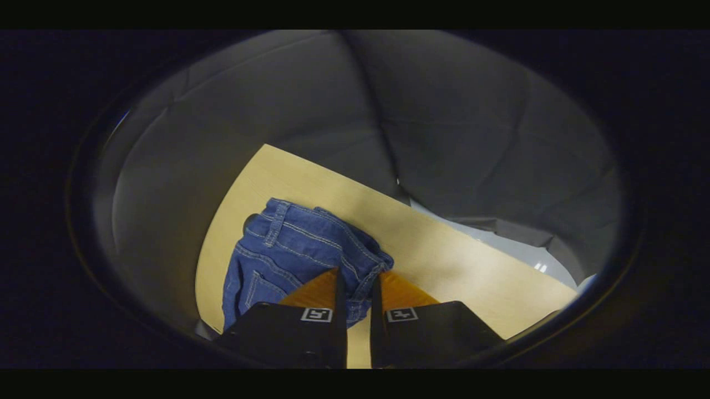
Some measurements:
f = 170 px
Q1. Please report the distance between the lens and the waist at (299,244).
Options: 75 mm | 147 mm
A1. 147 mm

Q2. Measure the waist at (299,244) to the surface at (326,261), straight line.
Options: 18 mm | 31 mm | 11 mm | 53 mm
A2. 31 mm

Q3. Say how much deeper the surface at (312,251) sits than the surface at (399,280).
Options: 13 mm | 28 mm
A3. 28 mm

